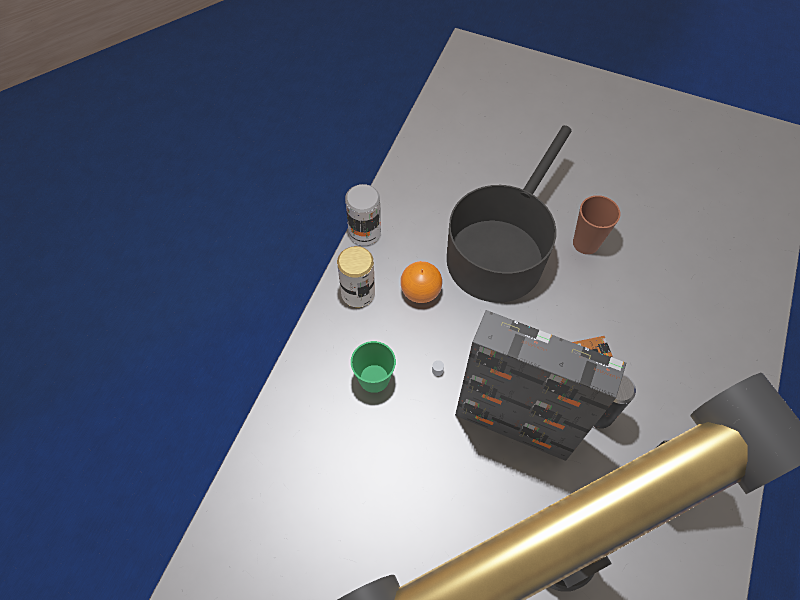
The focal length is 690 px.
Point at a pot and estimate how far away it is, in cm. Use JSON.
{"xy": [503, 236], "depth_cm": 141.0}
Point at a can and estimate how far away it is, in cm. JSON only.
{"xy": [363, 214], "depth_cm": 130.2}
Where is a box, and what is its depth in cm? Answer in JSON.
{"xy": [536, 385], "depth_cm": 99.2}
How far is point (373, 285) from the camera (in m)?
1.298
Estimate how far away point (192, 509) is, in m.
2.045
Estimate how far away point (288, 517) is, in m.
1.143
